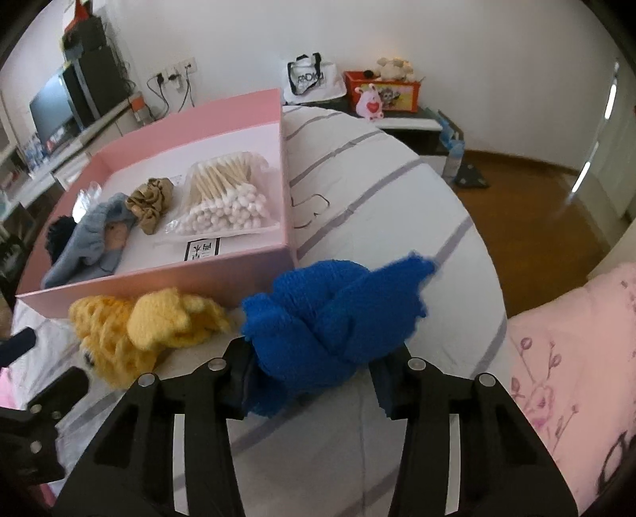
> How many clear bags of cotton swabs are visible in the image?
There is one clear bag of cotton swabs.
> What's the camera's distance to pixel <275, 461> (mm)? Leave out the unit.
82
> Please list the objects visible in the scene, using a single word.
Box
> need distance the spot seen at <338, 314> to pixel <258, 314>
[mm] Leave out the unit.
26
> Let me know whether the spot seen at <338, 314> is farther from the camera than 40 millimetres.
Yes.
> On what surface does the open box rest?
A striped white cloth
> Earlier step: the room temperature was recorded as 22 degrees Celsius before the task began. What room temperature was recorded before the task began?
22 degrees Celsius
